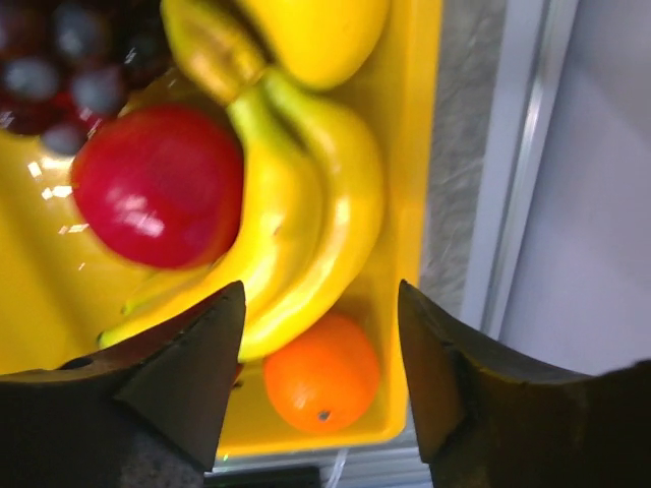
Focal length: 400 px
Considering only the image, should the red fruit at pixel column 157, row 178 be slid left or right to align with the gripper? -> right
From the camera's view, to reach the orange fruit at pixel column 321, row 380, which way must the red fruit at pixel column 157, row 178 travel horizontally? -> right
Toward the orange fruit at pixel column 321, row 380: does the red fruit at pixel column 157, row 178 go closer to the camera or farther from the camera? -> farther
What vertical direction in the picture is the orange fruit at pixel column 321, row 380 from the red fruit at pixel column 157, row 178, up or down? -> down
